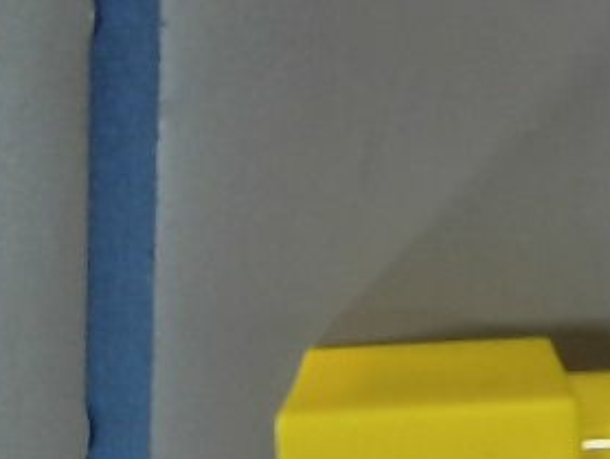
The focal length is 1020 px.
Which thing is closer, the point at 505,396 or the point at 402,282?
the point at 505,396

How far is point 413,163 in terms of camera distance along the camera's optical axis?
0.152m

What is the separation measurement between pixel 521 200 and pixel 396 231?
0.020m

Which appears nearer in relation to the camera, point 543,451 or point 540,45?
point 543,451

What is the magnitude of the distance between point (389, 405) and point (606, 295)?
0.046 metres

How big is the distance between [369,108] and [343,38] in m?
0.011

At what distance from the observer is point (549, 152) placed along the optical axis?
149 mm

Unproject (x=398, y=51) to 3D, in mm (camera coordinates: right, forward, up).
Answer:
(14, 150, 26)

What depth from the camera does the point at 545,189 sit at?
0.493 feet

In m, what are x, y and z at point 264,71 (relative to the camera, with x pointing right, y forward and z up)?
(-0.006, 0.153, 0.024)

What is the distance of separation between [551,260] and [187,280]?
55 millimetres

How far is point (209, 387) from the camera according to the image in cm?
16.2

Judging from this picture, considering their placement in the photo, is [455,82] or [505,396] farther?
[455,82]

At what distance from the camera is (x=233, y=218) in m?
0.158

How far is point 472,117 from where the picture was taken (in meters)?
0.150

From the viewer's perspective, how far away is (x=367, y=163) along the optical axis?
0.153 m

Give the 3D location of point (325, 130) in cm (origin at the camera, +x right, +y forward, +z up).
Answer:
(0.3, 15.3, 1.5)

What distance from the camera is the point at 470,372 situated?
13.5 cm

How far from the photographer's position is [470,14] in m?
0.148

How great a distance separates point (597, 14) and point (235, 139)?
0.188 ft

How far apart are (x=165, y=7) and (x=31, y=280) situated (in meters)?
0.046
